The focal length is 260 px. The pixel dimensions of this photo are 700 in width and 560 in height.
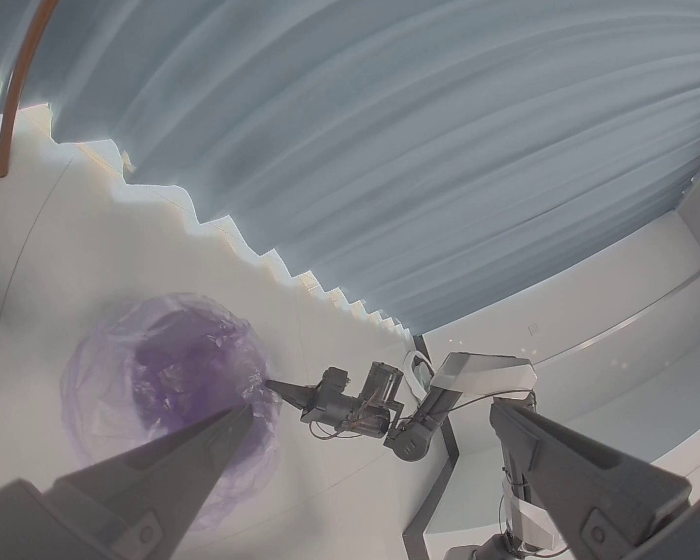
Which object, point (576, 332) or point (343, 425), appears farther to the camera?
point (576, 332)

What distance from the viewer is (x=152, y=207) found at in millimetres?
542

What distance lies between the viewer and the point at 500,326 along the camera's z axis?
1.751m

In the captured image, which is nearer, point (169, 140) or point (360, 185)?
point (169, 140)

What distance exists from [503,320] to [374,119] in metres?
1.779

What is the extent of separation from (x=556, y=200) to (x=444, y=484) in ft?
5.147

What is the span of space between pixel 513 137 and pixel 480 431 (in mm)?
1901

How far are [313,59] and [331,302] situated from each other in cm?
92.7

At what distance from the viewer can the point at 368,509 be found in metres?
0.702

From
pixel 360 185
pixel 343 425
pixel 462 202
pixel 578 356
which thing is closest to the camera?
pixel 343 425

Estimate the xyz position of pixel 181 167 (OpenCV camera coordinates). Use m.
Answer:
(-0.412, -0.271, 0.531)

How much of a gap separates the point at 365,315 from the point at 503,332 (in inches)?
45.03

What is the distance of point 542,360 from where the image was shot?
151.8 cm

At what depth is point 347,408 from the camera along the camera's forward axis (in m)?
0.360

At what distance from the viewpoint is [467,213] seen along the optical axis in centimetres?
84.7

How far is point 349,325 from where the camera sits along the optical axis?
122.2cm

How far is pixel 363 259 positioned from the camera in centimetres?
100.7

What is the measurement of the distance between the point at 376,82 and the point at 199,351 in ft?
1.840

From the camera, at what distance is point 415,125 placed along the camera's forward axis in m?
0.553

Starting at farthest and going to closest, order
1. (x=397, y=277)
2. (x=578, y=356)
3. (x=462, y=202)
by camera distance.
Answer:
1. (x=578, y=356)
2. (x=397, y=277)
3. (x=462, y=202)

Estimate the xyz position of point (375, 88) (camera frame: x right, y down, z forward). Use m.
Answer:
(0.046, -0.381, 0.434)

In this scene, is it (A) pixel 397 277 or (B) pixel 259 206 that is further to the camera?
(A) pixel 397 277

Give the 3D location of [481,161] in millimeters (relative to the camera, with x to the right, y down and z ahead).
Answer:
(371, -339, 633)
